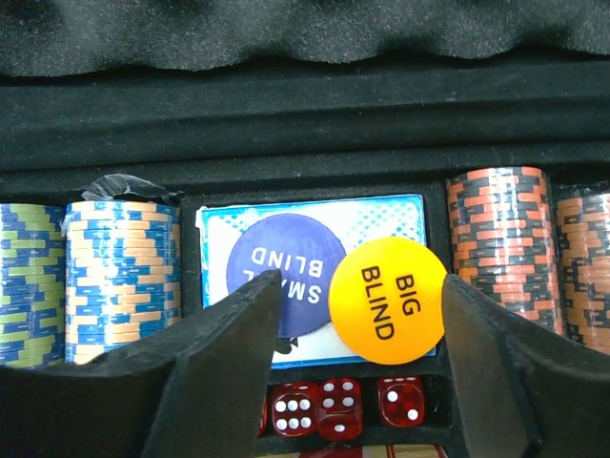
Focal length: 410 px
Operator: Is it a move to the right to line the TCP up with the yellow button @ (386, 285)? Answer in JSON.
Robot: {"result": true}
